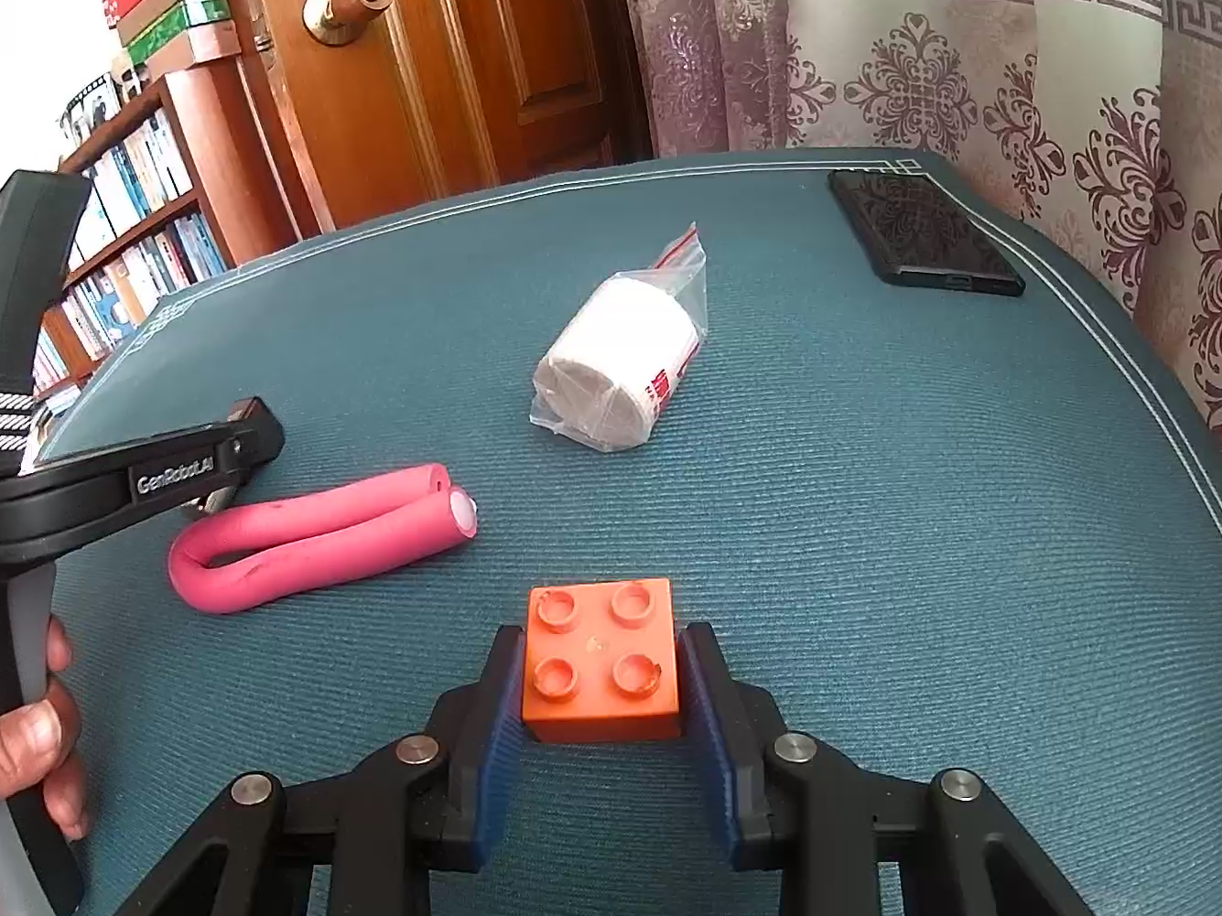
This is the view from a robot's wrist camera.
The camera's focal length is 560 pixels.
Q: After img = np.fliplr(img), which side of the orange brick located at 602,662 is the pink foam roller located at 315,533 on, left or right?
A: right
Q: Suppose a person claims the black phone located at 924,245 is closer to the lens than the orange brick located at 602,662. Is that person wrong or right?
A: wrong
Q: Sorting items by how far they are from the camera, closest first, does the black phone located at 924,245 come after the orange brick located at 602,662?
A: yes
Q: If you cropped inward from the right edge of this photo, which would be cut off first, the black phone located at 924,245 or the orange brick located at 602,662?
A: the black phone
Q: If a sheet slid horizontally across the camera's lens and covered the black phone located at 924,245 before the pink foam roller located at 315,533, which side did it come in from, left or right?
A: right
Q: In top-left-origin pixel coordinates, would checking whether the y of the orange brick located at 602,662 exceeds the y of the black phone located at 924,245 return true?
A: yes
